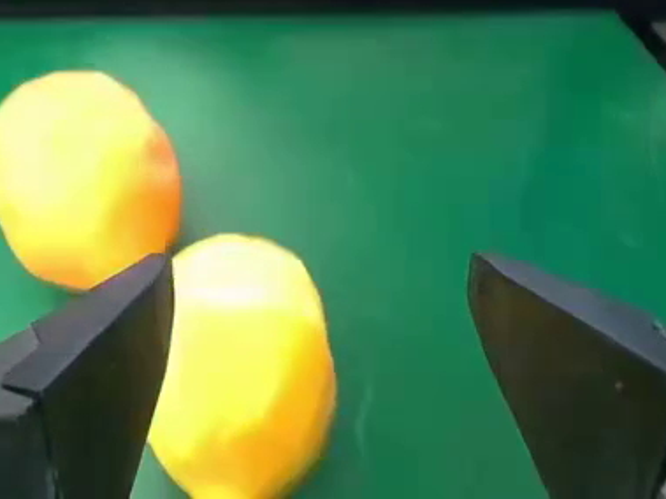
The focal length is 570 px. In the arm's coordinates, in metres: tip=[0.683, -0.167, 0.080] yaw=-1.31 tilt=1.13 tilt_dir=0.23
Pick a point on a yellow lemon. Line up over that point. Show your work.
Yellow lemon: at (248, 368)
Where the gripper would land: (308, 347)
Gap right in the picture ≈ -0.013 m
Gap up in the picture ≈ -0.006 m
Picture right, in the arm's axes = (cos(yaw), sin(yaw)) = (cos(-1.31), sin(-1.31)) = (0.258, -0.966)
Picture up, in the arm's axes = (-sin(yaw), cos(yaw)) = (0.966, 0.258)
Move = gap right × picture right + gap up × picture up = -0.013 × (0.258, -0.966) + (-0.006) × (0.966, 0.258) = (-0.009, 0.011) m
Goal = tip + move = (0.683, -0.167) + (-0.009, 0.011) = (0.674, -0.156) m
Distance to move = √((-0.009)² + 0.011²) = 0.014 m
Lined up before moving (within 0.02 m)? 0.014 < 0.02, so yes
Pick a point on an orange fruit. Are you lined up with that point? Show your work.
Orange fruit: at (79, 201)
Where the gripper would land: (308, 347)
Gap right in the picture ≈ -0.059 m
Gap up in the picture ≈ 0.040 m
Picture right, in the arm's axes = (cos(yaw), sin(yaw)) = (cos(-1.31), sin(-1.31)) = (0.258, -0.966)
Picture up, in the arm's axes = (-sin(yaw), cos(yaw)) = (0.966, 0.258)
Move = gap right × picture right + gap up × picture up = -0.059 × (0.258, -0.966) + 0.040 × (0.966, 0.258) = (0.023, 0.067) m
Goal = tip + move = (0.683, -0.167) + (0.023, 0.067) = (0.706, -0.100) m
Distance to move = √(0.023² + 0.067²) = 0.071 m
Lined up (within 0.02 m)? 0.071 ≥ 0.02, so no
